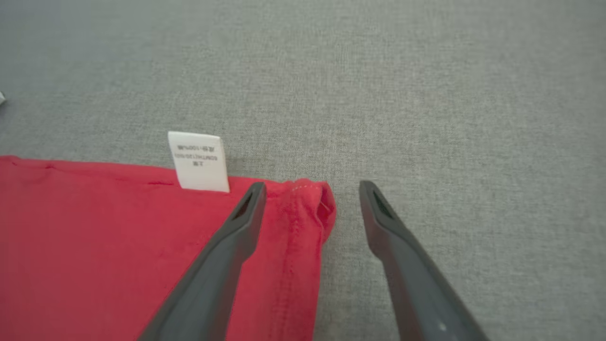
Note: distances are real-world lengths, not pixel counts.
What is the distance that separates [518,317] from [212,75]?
227 mm

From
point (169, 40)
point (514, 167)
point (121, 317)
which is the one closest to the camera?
point (121, 317)

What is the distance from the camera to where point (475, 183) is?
0.415 feet

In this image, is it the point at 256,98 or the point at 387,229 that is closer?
the point at 387,229

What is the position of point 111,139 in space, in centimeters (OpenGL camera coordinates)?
(-13.0, 2.1, -15.5)

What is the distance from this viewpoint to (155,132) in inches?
6.06

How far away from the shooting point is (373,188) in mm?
99

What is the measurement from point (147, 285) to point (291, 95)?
0.444ft

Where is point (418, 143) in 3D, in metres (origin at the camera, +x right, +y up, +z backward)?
(0.069, 0.016, -0.138)

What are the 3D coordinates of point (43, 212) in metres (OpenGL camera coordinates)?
(-0.154, -0.026, -0.131)

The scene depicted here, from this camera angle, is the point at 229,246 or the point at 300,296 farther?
the point at 300,296

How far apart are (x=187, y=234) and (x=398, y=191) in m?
0.115

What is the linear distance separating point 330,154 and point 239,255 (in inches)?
3.23

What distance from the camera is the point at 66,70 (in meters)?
0.191

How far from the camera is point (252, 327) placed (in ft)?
0.343

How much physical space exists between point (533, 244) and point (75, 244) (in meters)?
0.241

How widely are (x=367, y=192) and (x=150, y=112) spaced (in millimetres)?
156

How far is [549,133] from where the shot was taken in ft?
0.446

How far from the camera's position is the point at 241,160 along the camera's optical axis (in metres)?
0.141

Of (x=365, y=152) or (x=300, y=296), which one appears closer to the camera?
(x=300, y=296)

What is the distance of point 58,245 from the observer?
0.123m

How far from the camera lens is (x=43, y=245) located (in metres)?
0.123

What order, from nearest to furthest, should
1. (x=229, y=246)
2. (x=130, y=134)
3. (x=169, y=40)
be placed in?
(x=229, y=246)
(x=130, y=134)
(x=169, y=40)
